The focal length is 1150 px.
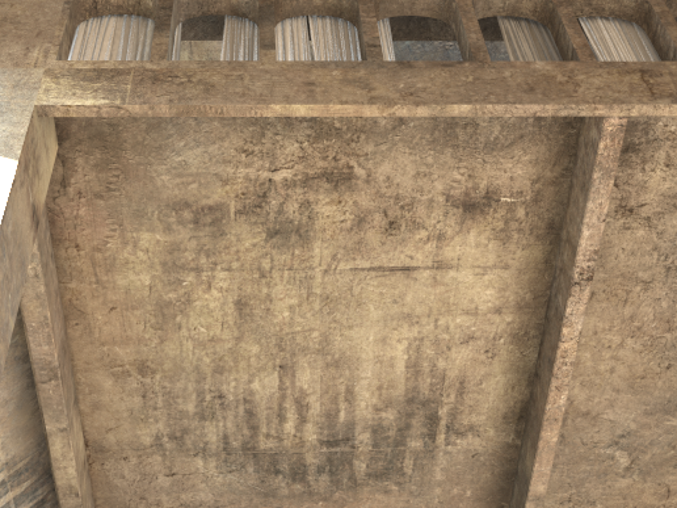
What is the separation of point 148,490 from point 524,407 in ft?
13.3

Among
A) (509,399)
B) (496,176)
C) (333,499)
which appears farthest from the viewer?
(333,499)

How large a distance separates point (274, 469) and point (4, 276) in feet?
17.2

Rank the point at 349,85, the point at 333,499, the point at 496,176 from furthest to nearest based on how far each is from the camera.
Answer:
the point at 333,499 > the point at 496,176 > the point at 349,85

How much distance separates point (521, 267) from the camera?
1062 centimetres

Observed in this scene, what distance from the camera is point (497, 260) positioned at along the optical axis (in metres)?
10.6

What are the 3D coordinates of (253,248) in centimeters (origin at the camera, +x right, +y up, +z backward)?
(-76, 4, -1033)

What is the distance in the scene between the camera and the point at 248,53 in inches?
399

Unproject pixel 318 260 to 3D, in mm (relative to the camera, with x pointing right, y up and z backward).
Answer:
(-184, -63, -10451)

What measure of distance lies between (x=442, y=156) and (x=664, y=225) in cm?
220

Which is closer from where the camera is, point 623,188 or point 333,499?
point 623,188

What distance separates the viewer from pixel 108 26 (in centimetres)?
1047

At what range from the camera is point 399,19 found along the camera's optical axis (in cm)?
1131

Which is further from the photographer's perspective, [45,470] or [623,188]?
[45,470]

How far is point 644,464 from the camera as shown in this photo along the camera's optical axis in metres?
12.3

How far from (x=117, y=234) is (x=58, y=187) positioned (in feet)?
2.20

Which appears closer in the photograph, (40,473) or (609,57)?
(609,57)

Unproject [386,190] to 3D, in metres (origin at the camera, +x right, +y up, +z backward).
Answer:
(0.42, 0.54, -10.04)

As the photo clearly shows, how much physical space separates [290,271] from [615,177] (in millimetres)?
2994

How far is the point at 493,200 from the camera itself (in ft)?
33.3

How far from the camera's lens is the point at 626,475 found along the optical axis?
12439mm

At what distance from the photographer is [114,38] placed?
33.7 ft

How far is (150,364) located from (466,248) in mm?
3235
